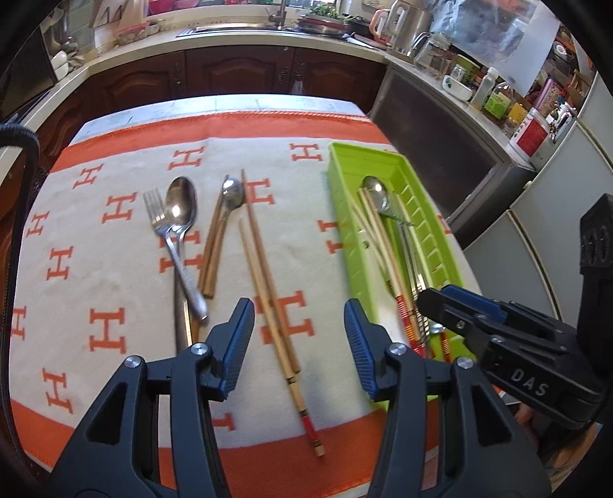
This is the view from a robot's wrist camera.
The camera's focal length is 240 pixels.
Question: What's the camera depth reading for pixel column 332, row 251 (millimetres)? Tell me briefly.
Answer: Around 249 mm.

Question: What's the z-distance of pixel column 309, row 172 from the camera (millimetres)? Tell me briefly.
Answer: The camera is 311 mm from pixel column 309, row 172.

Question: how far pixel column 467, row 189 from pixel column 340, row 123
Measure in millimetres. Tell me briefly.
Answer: It comes to 431 mm.

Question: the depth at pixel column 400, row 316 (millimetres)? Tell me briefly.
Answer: That's 207 mm.

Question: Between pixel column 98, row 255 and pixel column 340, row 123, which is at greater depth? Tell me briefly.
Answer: Pixel column 340, row 123 is further away.

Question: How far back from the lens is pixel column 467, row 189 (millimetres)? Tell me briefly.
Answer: Its depth is about 542 mm.

